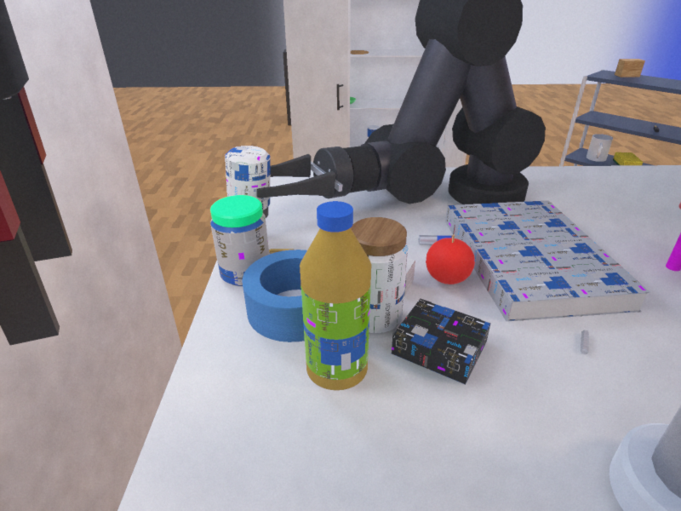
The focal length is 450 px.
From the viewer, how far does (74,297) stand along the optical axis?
714mm

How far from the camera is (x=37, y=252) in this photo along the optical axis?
31.3cm

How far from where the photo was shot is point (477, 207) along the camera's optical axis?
707mm

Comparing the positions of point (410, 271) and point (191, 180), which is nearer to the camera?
point (410, 271)

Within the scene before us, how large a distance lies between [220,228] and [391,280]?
0.22 m

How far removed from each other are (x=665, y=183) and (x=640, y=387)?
57.7 cm

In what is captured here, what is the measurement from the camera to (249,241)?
0.55m

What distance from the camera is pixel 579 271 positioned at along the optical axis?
55.9 cm

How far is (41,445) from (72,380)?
0.340 ft

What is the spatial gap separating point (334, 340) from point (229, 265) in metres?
0.21

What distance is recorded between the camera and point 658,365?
1.532 ft

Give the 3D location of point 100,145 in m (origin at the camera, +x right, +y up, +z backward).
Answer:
(-0.421, 0.194, -0.799)

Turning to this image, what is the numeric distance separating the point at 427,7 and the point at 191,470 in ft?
2.07

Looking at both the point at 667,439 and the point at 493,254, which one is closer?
the point at 667,439

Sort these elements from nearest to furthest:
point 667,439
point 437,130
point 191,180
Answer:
point 667,439, point 437,130, point 191,180

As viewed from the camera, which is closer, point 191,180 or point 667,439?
point 667,439

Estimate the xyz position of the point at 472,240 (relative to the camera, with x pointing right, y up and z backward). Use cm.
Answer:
(18.1, 2.0, -62.2)

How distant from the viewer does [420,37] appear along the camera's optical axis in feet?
2.20

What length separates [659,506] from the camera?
313 mm

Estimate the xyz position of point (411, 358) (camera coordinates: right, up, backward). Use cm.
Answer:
(7.4, -10.7, -47.0)

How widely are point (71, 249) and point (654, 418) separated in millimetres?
509

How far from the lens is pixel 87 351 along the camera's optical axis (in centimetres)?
74.9

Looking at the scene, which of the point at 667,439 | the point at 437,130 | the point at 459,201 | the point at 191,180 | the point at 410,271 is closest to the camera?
the point at 667,439
